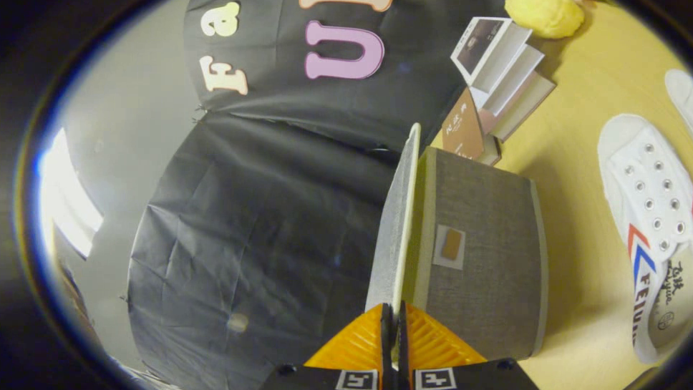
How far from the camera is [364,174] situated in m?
1.037

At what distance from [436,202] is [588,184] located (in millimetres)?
186

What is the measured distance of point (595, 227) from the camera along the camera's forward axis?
0.132 m

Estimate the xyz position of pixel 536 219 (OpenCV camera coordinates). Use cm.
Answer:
(23.1, 3.0, 21.8)

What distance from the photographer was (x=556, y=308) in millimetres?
151

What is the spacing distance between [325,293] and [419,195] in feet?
2.539

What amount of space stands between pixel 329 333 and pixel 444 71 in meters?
1.178

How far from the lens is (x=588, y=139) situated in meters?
0.153

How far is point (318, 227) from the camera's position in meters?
0.957

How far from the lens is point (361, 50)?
0.690 meters

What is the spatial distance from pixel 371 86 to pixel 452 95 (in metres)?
0.310

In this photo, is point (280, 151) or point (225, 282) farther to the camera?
point (280, 151)

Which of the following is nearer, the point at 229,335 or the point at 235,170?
the point at 229,335

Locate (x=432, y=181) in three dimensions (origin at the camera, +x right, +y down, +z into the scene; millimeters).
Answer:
(83, -16, 216)

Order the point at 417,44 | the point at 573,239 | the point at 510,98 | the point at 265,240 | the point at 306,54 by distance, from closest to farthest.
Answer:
the point at 573,239 → the point at 510,98 → the point at 417,44 → the point at 306,54 → the point at 265,240

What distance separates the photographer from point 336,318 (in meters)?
0.783

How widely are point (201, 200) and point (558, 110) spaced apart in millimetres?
1278

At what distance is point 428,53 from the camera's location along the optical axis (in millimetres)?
617

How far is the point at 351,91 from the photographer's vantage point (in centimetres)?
87.8

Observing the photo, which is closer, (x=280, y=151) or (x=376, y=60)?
(x=376, y=60)

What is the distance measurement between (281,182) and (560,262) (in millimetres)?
1036

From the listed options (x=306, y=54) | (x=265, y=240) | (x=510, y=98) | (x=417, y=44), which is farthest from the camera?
(x=265, y=240)

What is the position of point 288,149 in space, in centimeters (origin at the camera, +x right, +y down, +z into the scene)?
(-28.1, -25.1, 108.8)
